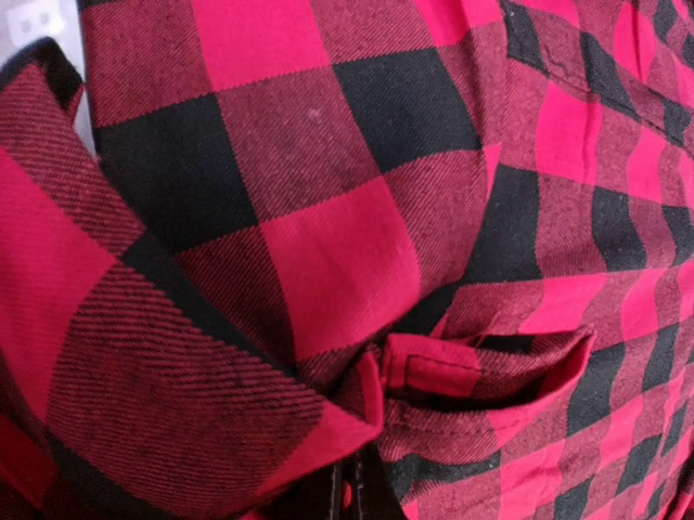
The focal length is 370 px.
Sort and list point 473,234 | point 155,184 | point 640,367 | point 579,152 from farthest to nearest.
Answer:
point 640,367
point 579,152
point 473,234
point 155,184

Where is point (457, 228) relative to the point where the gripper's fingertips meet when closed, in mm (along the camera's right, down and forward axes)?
(30, -59, 2)

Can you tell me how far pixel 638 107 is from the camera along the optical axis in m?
0.14

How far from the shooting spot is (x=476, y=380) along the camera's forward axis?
0.09m

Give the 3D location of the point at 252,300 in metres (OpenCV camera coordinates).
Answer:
(-0.022, 0.011, 0.087)

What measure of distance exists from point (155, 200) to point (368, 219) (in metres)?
0.05

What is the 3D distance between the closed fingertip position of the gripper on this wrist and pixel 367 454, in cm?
1.9

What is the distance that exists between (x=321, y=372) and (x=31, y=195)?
6.7 cm

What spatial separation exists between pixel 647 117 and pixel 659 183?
0.130ft

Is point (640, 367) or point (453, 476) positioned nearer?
point (453, 476)

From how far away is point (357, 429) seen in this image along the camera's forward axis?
0.203ft

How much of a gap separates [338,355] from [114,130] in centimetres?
7.9

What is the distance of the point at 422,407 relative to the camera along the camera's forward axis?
0.307 ft

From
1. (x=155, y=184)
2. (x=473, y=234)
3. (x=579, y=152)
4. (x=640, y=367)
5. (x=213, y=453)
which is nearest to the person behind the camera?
(x=213, y=453)

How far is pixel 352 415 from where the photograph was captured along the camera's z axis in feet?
0.21

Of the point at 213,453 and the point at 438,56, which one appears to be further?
the point at 438,56

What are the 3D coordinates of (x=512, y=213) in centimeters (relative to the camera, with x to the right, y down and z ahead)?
(5.7, -1.4, 11.5)

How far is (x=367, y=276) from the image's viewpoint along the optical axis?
85mm

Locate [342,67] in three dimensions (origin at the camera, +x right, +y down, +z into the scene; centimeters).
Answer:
(0.0, -5.3, 9.5)

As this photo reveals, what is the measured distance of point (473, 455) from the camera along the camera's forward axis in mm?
95

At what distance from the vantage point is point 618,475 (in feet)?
0.52

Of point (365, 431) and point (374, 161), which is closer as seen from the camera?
point (365, 431)

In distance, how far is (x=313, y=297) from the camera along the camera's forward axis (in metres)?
0.09

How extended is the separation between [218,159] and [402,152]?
0.05 metres

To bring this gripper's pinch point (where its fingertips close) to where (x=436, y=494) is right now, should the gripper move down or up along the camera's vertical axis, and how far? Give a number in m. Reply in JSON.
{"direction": "down", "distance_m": 0.035}

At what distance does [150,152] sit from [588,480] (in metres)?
0.24

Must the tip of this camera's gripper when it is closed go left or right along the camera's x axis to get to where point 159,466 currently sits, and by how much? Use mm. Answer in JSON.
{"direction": "left", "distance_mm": 32}
